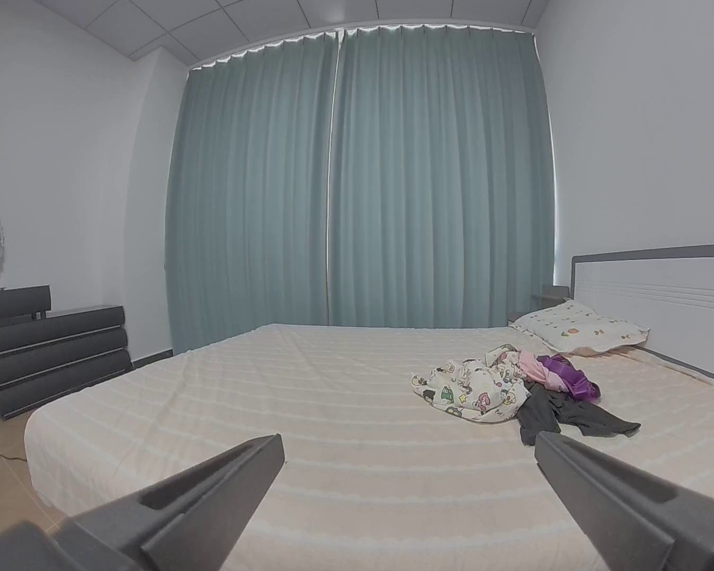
the point at [574, 293] range from camera: 135 centimeters.
relative depth the point at [492, 81] wrt the point at [336, 510]: 140 centimeters.
depth at the point at [466, 161]: 181 centimeters.
